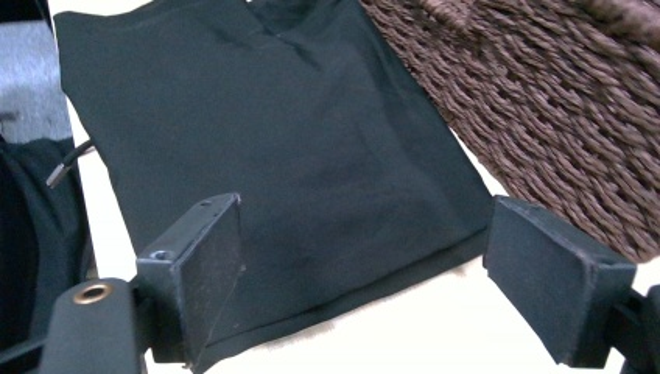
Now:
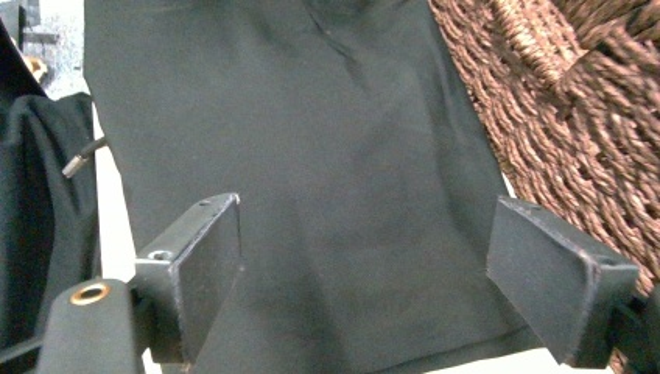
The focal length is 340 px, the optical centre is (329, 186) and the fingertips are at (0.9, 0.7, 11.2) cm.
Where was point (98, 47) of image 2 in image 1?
[74, 61]
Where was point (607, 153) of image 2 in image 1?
[512, 68]
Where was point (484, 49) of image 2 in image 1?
[408, 23]
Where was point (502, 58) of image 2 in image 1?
[423, 26]
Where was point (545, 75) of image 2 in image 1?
[455, 25]
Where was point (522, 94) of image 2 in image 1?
[443, 48]
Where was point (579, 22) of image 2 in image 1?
out of view
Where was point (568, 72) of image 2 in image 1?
[469, 14]
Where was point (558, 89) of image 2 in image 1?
[465, 30]
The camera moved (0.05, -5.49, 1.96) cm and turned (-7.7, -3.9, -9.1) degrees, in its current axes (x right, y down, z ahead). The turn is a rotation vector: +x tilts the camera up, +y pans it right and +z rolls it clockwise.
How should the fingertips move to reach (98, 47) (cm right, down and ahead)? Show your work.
Match in image 1: (74, 61)
Lens distortion: small
With the camera's turn undone = (74, 61) rotated by (7.7, 3.9, 9.1) degrees = (119, -25)
Disparity in y = -25 - 47 = -72 px
Pixels from centre = -25 - 186 = -211 px
Depth = (focal length * move down - pixels from centre * move ahead) / disparity = (340 * (-5.49) - (-211) * 1.96) / (-72) = (-1866.6 - (-413.56)) / (-72) = -1453.04 / (-72) = 20.2 cm
Right of the camera ≈ -13.9 cm
Down from the camera ≈ -8.4 cm
Offset = (right, down, depth) - fingertips = (-13.9, -8.4, 20.2) - (0.9, 0.7, 11.2) = (-14.8, -9.1, 9.0) cm
Between the fingers? no
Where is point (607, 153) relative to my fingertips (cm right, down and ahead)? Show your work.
Match in image 1: (512, 68)
Lens distortion: small
With the camera's turn undone = (512, 68) rotated by (7.7, 3.9, 9.1) degrees = (576, 44)
Disparity in y = 44 - 153 = -109 px
Pixels from centre = 44 - 186 = -142 px
Depth = (focal length * move down - pixels from centre * move ahead) / disparity = (340 * (-5.49) - (-142) * 1.96) / (-109) = (-1866.6 - (-278.32)) / (-109) = -1588.28 / (-109) = 14.6 cm
Right of the camera ≈ 12.1 cm
Down from the camera ≈ -1.4 cm
Offset = (right, down, depth) - fingertips = (12.1, -1.4, 14.6) - (0.9, 0.7, 11.2) = (11.2, -2.1, 3.4) cm
Between the fingers? no
